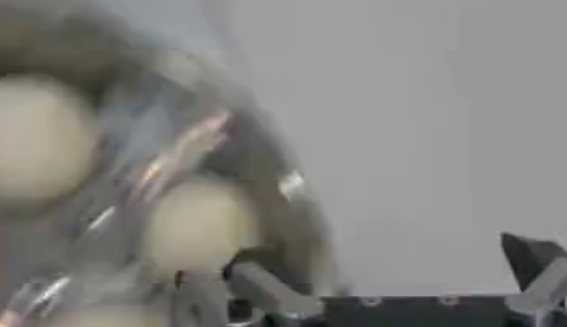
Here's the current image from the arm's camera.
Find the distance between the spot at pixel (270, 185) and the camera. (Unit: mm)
362 millimetres

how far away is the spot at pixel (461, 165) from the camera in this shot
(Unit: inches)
17.9 inches

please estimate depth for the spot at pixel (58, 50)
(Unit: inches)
13.6 inches

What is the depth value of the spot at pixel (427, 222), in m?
0.490 metres

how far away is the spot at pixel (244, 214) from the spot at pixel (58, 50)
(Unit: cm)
15.2 centimetres

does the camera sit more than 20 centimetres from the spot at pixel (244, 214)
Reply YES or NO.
YES

